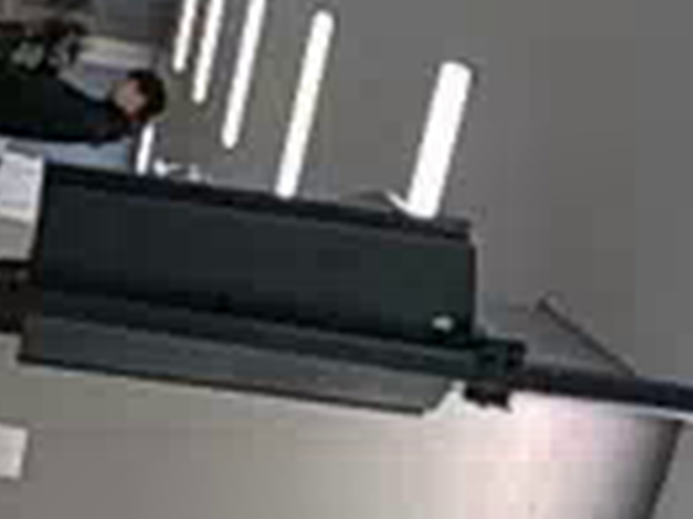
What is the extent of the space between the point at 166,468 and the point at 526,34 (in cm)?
216.2

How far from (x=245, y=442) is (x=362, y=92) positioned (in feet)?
11.120

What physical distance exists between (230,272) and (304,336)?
0.488 ft

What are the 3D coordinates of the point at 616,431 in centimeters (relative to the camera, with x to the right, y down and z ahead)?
(58.3, 38.7, 280.4)

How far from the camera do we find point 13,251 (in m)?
2.833

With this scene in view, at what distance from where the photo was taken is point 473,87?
4.426 m

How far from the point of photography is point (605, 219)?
10.956 feet

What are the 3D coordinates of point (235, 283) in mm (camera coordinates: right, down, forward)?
(-175, 37, 1790)

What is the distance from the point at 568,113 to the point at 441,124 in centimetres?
95.5

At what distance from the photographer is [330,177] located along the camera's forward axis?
604.2 centimetres

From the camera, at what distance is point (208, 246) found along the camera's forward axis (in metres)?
1.791

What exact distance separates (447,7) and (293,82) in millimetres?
2316

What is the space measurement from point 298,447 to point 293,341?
917 mm

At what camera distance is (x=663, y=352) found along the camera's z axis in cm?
295.7

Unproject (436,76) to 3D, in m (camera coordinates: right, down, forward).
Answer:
(0.333, -0.730, 4.771)

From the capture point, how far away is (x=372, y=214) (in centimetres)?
189.3

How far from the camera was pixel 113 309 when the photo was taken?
1705 millimetres

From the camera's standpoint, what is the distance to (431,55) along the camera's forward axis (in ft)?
16.214
